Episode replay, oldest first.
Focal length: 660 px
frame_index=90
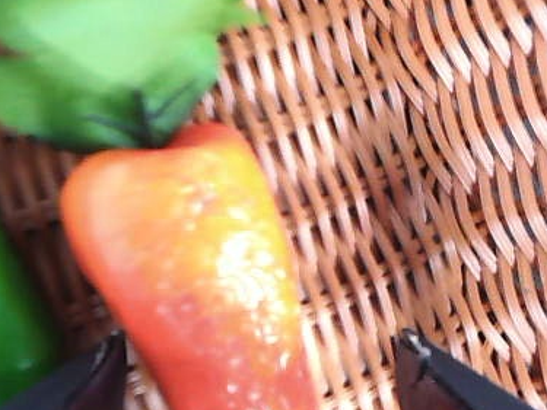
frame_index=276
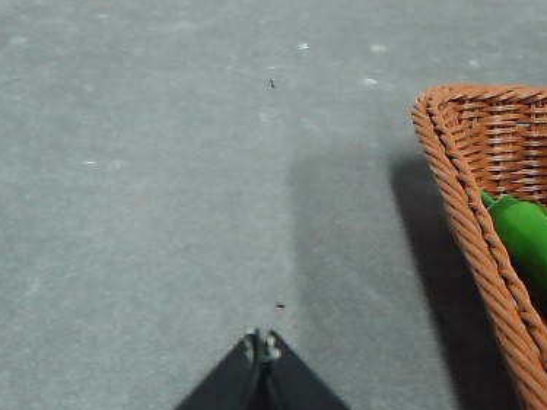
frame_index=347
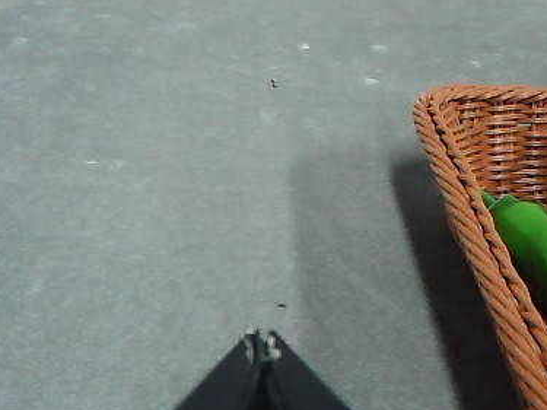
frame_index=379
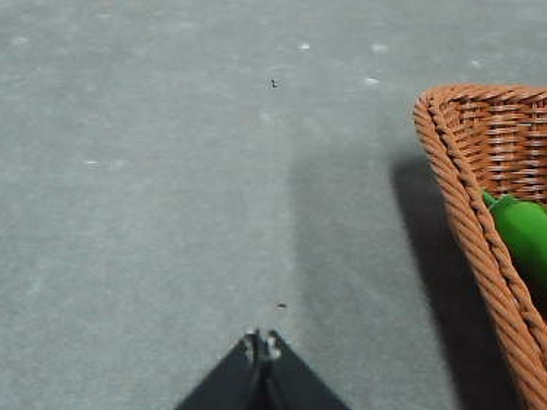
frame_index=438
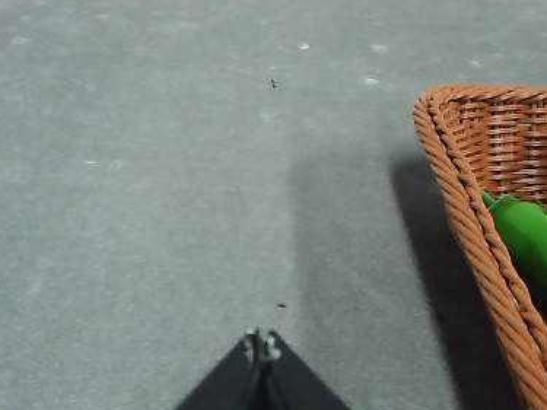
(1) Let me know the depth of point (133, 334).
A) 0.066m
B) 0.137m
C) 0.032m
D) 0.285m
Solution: D) 0.285m
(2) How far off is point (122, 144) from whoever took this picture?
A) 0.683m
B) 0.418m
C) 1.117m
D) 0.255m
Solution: B) 0.418m
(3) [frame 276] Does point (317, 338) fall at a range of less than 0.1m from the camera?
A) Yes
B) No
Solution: B) No
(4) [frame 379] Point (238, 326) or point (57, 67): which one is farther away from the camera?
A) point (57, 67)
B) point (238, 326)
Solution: A) point (57, 67)
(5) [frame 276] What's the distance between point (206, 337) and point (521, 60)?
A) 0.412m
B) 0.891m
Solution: A) 0.412m
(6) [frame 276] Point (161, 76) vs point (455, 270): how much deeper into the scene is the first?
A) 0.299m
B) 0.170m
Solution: B) 0.170m
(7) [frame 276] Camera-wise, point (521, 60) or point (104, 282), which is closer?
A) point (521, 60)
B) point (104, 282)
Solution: B) point (104, 282)
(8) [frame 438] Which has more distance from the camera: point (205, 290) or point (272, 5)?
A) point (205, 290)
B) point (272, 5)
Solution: B) point (272, 5)
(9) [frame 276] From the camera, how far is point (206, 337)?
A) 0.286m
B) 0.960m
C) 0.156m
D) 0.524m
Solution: A) 0.286m
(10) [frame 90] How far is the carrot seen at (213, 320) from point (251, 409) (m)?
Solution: 0.018m
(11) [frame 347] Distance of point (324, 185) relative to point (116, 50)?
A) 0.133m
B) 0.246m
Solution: B) 0.246m
